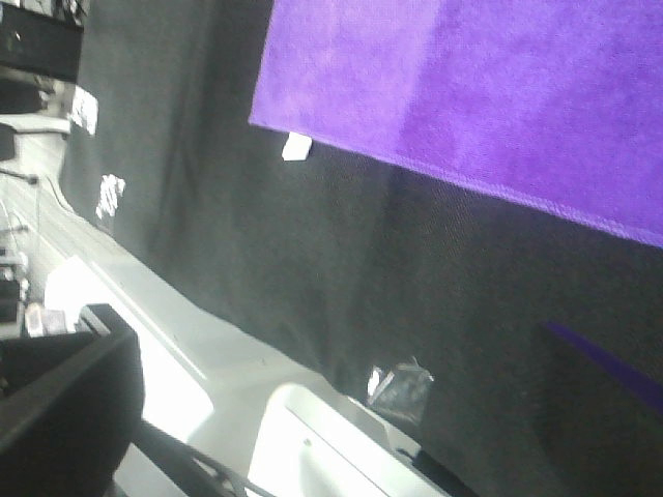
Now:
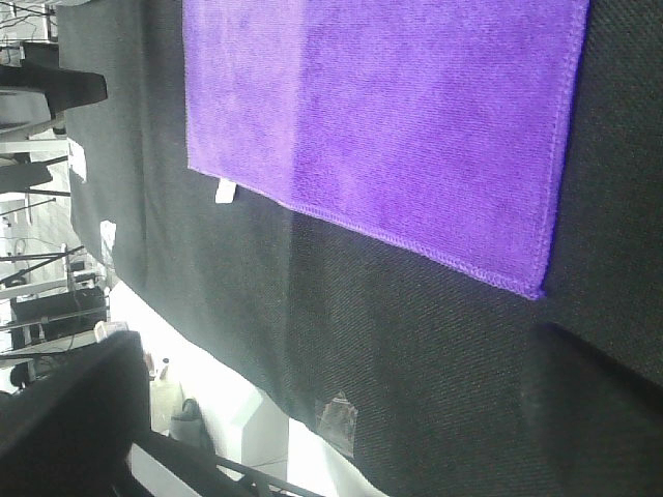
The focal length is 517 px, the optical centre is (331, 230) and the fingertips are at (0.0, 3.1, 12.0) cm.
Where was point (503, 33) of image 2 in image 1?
out of view
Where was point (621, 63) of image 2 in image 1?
out of view
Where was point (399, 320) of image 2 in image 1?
[506, 280]
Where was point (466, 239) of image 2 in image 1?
[613, 198]
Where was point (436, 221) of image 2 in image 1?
[578, 179]
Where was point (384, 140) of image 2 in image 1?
[526, 98]
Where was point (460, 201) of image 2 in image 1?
[612, 159]
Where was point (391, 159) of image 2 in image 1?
[531, 117]
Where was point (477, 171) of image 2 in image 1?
[638, 130]
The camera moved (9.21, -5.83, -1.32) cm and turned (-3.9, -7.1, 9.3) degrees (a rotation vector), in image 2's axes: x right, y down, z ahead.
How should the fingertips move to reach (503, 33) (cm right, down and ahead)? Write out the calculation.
Match in image 1: out of view, so can't triangulate
Depth ≈ 20.6 cm
Right of the camera = (x − centre x) × depth / focal length = (503 − 331) × 20.6 / 517 = 6.9 cm
Down from the camera = (y − centre y) × depth / focal length = (33 − 230) × 20.6 / 517 = -7.8 cm
Offset = (right, down, depth) − fingertips = (6.9, -7.8, 20.6) − (0.0, 3.1, 12.0) = (6.9, -10.9, 8.6) cm
Would the fingertips close on that exact spot? no
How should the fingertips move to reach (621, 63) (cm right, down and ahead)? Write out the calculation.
Match in image 1: out of view, so can't triangulate
Depth ≈ 17.8 cm
Right of the camera ≈ 9.8 cm
Down from the camera ≈ -5.7 cm
Offset = (right, down, depth) − fingertips = (9.8, -5.7, 17.8) − (0.0, 3.1, 12.0) = (9.8, -8.8, 5.8) cm
Would the fingertips close on that exact spot? no
